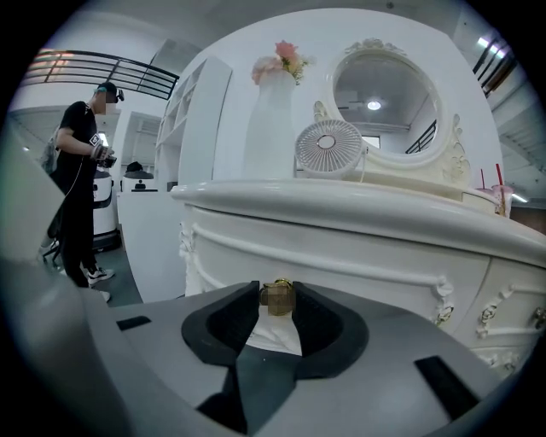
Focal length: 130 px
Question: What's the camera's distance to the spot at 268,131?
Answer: approx. 18.5 centimetres

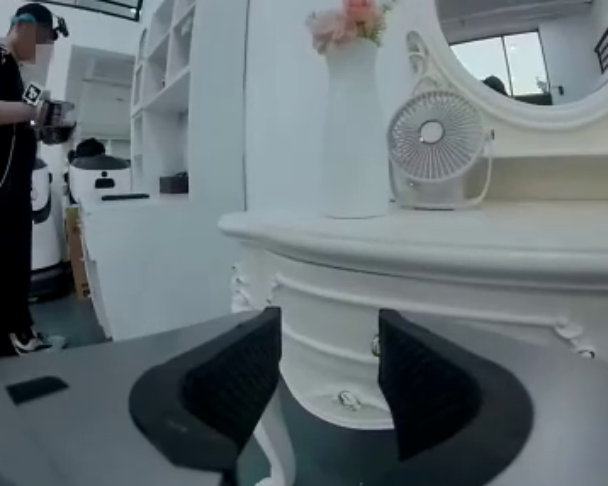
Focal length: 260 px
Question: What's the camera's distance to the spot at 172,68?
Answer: approx. 93.0 centimetres

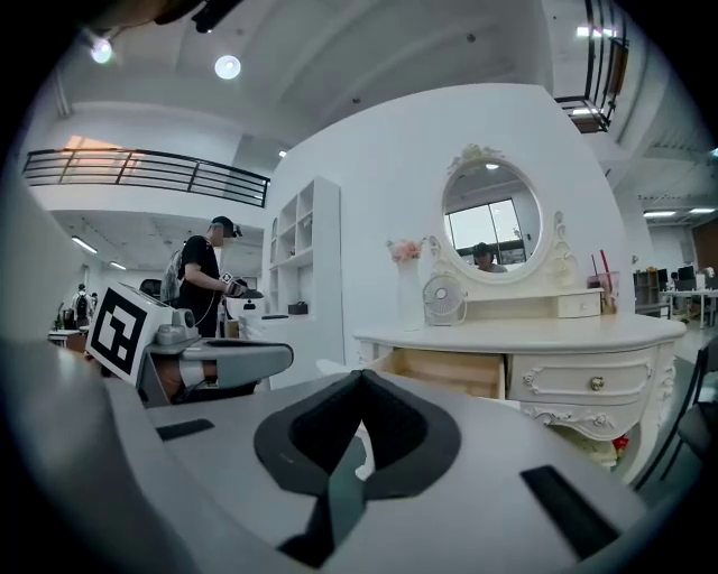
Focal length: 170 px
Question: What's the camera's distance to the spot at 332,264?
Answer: approx. 127.3 centimetres

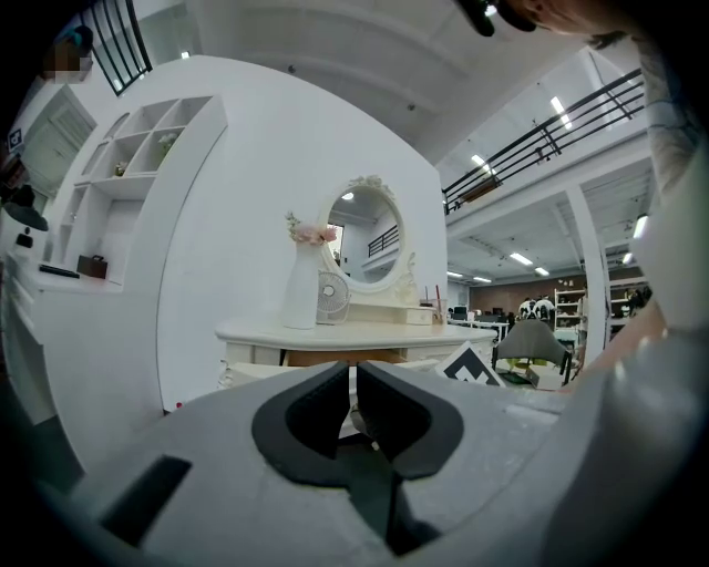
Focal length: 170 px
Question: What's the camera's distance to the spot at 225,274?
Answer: approx. 67.8 centimetres

